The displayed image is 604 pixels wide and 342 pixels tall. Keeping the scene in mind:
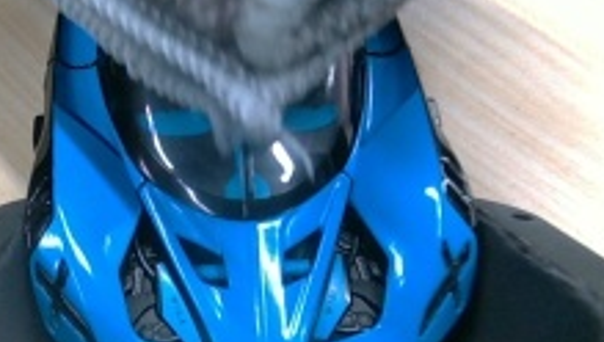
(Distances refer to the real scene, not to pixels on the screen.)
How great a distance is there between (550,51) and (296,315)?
0.343 ft

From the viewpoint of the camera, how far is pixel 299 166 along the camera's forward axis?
0.268 feet

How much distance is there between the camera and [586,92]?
144 mm

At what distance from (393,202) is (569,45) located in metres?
0.091

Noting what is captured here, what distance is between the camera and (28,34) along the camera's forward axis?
13.4cm

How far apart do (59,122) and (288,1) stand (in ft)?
0.119

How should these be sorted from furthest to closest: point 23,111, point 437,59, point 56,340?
point 437,59, point 23,111, point 56,340

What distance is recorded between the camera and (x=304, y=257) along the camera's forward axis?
7.7 cm

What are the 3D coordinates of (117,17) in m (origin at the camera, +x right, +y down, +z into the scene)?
(-0.023, -0.020, 0.074)

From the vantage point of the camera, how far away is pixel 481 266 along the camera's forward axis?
0.276 feet

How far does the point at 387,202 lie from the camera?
0.268 feet

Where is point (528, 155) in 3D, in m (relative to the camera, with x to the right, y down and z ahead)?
(0.045, -0.003, 0.133)

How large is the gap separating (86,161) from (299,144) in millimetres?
29

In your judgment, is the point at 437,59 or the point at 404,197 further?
the point at 437,59

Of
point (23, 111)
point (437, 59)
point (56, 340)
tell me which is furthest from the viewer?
point (437, 59)

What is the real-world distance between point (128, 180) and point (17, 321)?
23 mm

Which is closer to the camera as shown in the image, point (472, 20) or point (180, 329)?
point (180, 329)

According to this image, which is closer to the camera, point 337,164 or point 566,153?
point 337,164

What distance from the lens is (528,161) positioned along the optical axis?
132 mm

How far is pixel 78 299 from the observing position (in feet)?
0.230

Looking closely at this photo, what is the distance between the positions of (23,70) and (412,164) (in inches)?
3.59

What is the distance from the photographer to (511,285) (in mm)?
79

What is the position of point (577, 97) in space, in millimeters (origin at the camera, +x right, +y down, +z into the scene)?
(59, -16, 143)
